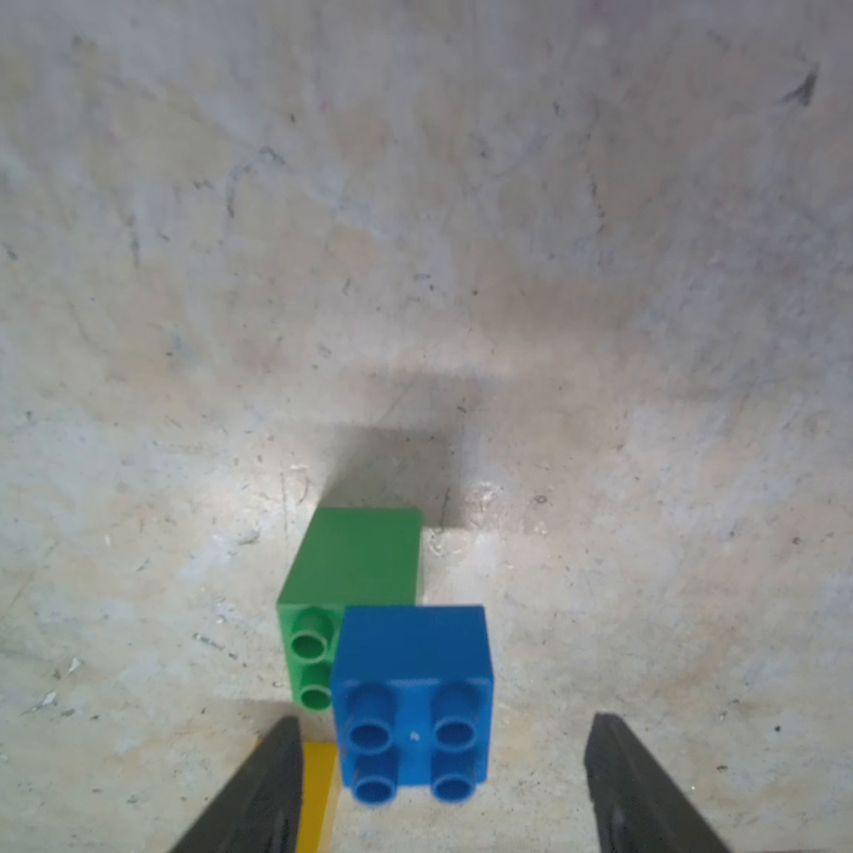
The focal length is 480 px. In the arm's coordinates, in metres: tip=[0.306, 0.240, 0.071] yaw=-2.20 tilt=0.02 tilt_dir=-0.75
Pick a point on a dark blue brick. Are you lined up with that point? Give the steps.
Dark blue brick: at (413, 701)
Going straight down, the gripper lands at: (456, 725)
Offset right in the image: about -0.008 m
Offset up in the image: about 0.003 m
Image right, in the arm's axes = (cos(yaw), sin(yaw)) = (cos(-2.20), sin(-2.20)) = (-0.589, -0.808)
Image up, in the arm's axes = (-sin(yaw), cos(yaw)) = (0.808, -0.589)
Move = offset right * image right + offset up * image up = -0.008 * (-0.589, -0.808) + 0.003 * (0.808, -0.589) = (0.007, 0.005) m
Goal = tip + move = (0.306, 0.240) + (0.007, 0.005) = (0.313, 0.245) m
Length of the move = sqrt(0.007^2 + 0.005^2) = 0.009 m
Lined up (within 0.02 m)? 0.009 < 0.02, so yes
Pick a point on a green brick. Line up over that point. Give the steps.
Green brick: at (352, 569)
Going straight down, the gripper lands at: (456, 725)
Offset right in the image: about -0.026 m
Offset up in the image: about 0.010 m
Image right, in the arm's axes = (cos(yaw), sin(yaw)) = (cos(-2.20), sin(-2.20)) = (-0.589, -0.808)
Image up, in the arm's axes = (-sin(yaw), cos(yaw)) = (0.808, -0.589)
Move = offset right * image right + offset up * image up = -0.026 * (-0.589, -0.808) + 0.010 * (0.808, -0.589) = (0.023, 0.015) m
Goal = tip + move = (0.306, 0.240) + (0.023, 0.015) = (0.329, 0.255) m
Length of the move = sqrt(0.023^2 + 0.015^2) = 0.027 m
Lined up to begin with (within 0.02 m)? 0.027 >= 0.02, so no
